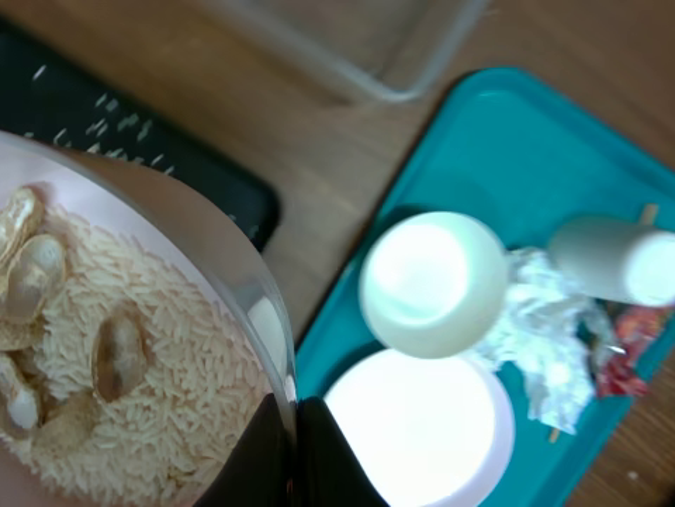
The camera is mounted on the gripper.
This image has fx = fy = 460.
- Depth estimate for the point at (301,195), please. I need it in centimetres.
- Its depth is about 38.4 cm.
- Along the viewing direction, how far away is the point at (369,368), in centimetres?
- Roughly 41.2 cm from the viewpoint.
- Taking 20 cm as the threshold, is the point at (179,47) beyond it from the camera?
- yes
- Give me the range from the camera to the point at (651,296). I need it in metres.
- Somewhere near 0.357 m.
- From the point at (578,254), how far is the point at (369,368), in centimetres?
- Best guess: 19.8 cm.
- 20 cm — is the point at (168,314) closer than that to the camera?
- yes
